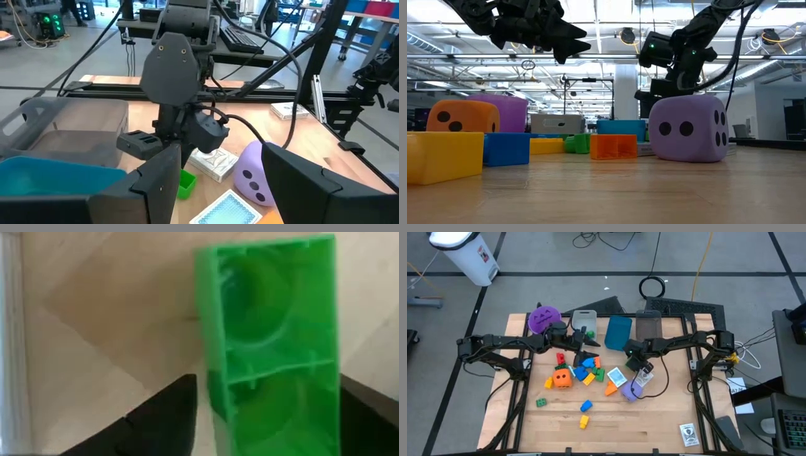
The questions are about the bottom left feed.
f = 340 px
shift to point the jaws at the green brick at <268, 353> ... right: 0.1 inches and up: 0.6 inches
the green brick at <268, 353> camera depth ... 3.9 inches
